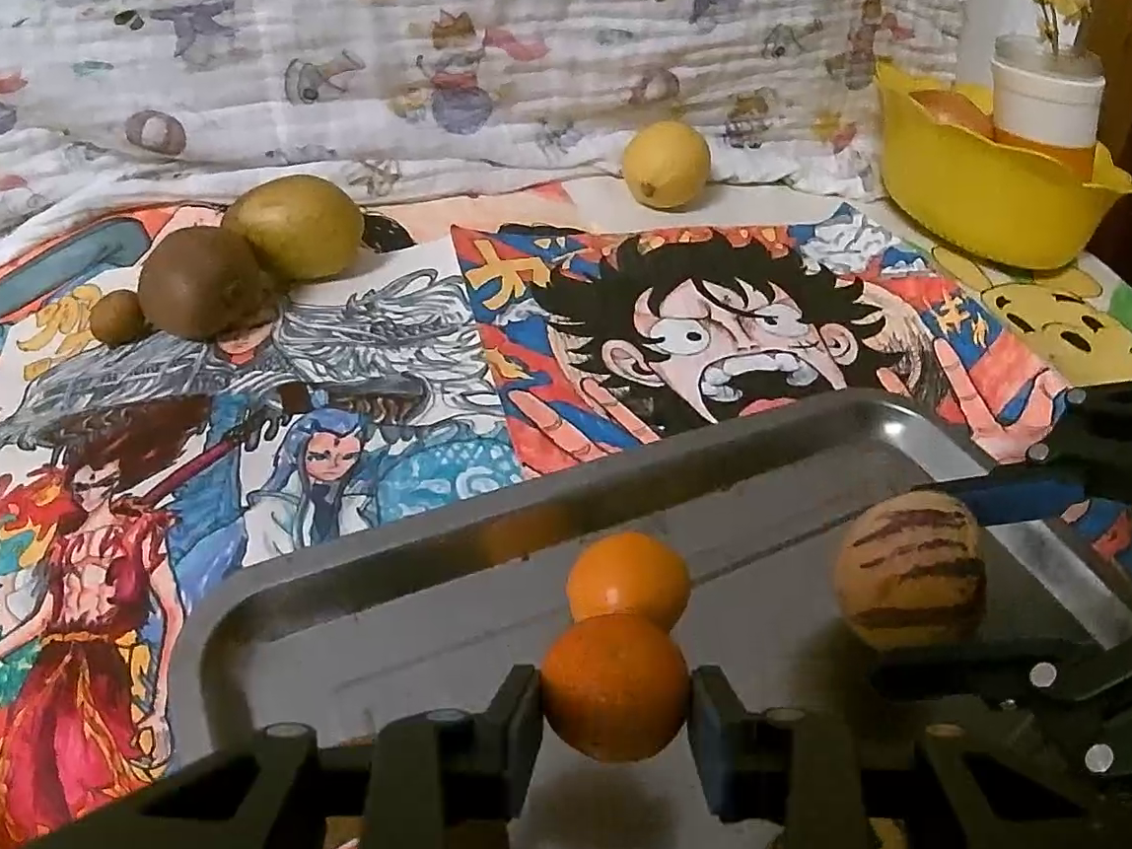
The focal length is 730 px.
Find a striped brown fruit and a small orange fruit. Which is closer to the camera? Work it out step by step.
Striped brown fruit: at (906, 573), depth ≈ 18.5 cm
Small orange fruit: at (616, 679), depth ≈ 14.3 cm
Comparison: 14.3 < 18.5
Answer: small orange fruit
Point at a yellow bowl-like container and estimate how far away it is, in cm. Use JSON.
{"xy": [1005, 203], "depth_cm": 40.4}
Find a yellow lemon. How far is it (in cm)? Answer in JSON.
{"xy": [666, 164], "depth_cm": 41.0}
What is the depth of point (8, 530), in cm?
19.7
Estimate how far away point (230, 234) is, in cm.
28.9
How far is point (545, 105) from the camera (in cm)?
40.6
